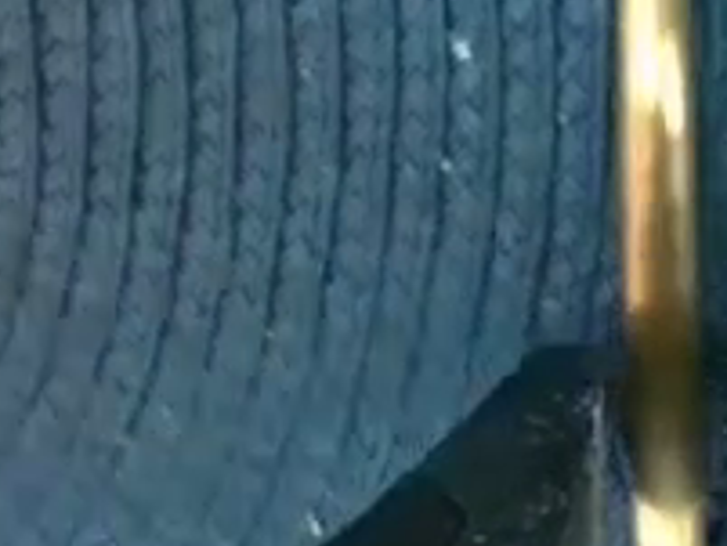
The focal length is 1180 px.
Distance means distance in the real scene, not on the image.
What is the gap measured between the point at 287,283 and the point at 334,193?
1.0 centimetres

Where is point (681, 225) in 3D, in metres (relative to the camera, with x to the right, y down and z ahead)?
(0.027, -0.004, 0.096)

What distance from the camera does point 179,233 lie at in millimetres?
117

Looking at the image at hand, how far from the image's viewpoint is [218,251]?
0.379ft

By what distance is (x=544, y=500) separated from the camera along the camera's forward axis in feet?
0.238

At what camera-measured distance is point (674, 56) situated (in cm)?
9.3

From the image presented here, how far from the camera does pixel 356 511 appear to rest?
118mm

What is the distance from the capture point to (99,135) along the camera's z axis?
0.117 m

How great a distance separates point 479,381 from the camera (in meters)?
0.110

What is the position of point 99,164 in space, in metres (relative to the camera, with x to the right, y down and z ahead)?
(-0.025, -0.011, 0.118)

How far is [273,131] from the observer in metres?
0.111

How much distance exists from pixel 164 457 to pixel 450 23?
2.07 inches

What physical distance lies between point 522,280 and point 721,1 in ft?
0.100

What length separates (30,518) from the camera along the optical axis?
0.131m

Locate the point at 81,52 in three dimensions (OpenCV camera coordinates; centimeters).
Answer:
(-2.6, -2.1, 11.5)
